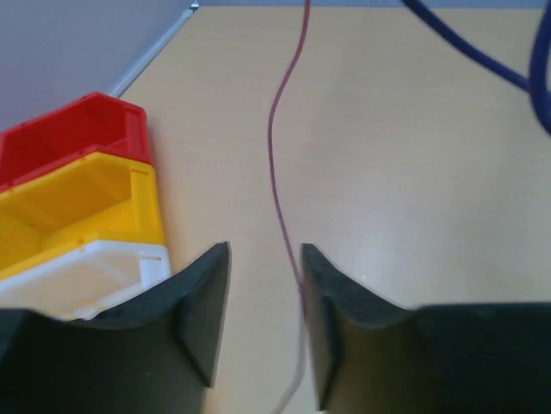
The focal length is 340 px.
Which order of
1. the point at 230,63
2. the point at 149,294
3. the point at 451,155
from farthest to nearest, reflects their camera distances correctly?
the point at 230,63
the point at 451,155
the point at 149,294

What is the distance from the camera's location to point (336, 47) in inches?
19.64

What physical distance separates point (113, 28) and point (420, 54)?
486 mm

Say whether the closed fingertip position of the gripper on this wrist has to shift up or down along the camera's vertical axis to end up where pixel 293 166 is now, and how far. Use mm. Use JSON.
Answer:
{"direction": "up", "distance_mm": 70}

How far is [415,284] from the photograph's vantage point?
0.297 metres

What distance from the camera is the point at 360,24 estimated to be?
515mm

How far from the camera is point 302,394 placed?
27.3 centimetres

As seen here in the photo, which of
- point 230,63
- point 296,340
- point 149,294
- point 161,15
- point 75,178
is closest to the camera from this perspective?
point 149,294

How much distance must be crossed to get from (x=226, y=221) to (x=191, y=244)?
0.047 m

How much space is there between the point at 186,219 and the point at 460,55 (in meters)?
0.405

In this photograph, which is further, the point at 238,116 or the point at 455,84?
the point at 238,116

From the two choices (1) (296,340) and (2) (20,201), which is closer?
(1) (296,340)

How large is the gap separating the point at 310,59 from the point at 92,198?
357 mm

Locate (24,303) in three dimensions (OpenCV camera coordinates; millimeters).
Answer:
(-251, 90, 330)

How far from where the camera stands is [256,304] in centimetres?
32.2

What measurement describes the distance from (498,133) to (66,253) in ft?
1.488

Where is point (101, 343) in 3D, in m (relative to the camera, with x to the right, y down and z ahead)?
(-0.024, 0.018, 0.046)

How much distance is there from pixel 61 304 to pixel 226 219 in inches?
7.65

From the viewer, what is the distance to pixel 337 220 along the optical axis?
1.146 feet

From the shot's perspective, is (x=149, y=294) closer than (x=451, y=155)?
Yes

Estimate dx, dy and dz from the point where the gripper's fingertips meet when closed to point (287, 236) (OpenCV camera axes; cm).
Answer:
(1.6, 1.0, 20.4)

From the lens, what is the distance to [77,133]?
1.531ft

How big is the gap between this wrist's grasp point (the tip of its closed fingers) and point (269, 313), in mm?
183

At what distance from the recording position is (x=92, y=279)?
1.099ft

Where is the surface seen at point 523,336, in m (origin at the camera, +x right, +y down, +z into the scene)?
(0.024, 0.012, 0.032)

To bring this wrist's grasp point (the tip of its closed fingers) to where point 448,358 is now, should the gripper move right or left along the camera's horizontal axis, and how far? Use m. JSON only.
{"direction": "right", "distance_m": 0.022}

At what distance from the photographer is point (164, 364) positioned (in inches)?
2.59
